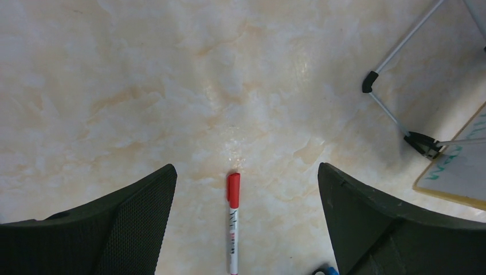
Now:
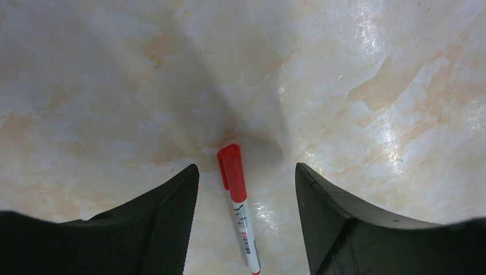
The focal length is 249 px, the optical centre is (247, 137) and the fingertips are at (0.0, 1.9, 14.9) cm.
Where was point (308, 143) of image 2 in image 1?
[274, 178]
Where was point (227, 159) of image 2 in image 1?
[233, 179]
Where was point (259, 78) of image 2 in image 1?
[251, 140]
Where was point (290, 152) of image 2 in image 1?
[264, 182]
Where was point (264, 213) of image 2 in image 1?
[245, 224]
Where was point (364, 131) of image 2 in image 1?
[302, 175]
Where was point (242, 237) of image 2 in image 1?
[231, 238]
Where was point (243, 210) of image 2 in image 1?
[236, 215]
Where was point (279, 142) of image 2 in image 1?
[259, 175]
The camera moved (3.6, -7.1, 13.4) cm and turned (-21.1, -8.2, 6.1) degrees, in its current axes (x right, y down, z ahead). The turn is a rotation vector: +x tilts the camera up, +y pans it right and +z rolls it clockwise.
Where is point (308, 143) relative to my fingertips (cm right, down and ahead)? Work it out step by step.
In image 1: (274, 178)
Lens distortion: small
Corrected for the turn = (274, 178) rotated by (21.1, 8.2, -6.1) degrees = (311, 80)
Parallax in y = 80 - 143 = -63 px
Pixels from centre = 80 - 137 = -57 px
Depth = (focal length · move down - pixels from centre · move ahead) / parallax = (249 · (-7.1) - (-57) · 13.4) / (-63) = (-1767.9 - (-763.8)) / (-63) = -1004.1 / (-63) = 15.9 cm
Right of the camera = (x - centre x) · depth / focal length = (308 - 247) · 15.9 / 249 = 3.9 cm
Down from the camera = (y - centre y) · depth / focal length = (143 - 137) · 15.9 / 249 = 0.4 cm
From the fingertips = (right, down, depth) - fingertips = (3.9, 0.4, 15.9) - (0.0, 1.9, 14.9) = (3.9, -1.5, 1.0) cm
Would the fingertips close on that exact spot? no
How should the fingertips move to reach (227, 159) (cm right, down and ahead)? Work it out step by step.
In image 1: (233, 179)
Lens distortion: small
Corrected for the turn = (233, 179) rotated by (21.1, 8.2, -6.1) degrees = (269, 86)
Parallax in y = 86 - 159 = -73 px
Pixels from centre = 86 - 137 = -51 px
Depth = (focal length · move down - pixels from centre · move ahead) / parallax = (249 · (-7.1) - (-51) · 13.4) / (-73) = (-1767.9 - (-683.4)) / (-73) = -1084.5 / (-73) = 14.9 cm
Right of the camera = (x - centre x) · depth / focal length = (227 - 247) · 14.9 / 249 = -1.2 cm
Down from the camera = (y - centre y) · depth / focal length = (159 - 137) · 14.9 / 249 = 1.3 cm
From the fingertips = (right, down, depth) - fingertips = (-1.2, 1.3, 14.9) - (0.0, 1.9, 14.9) = (-1.2, -0.6, 0.0) cm
Would the fingertips close on that exact spot? yes
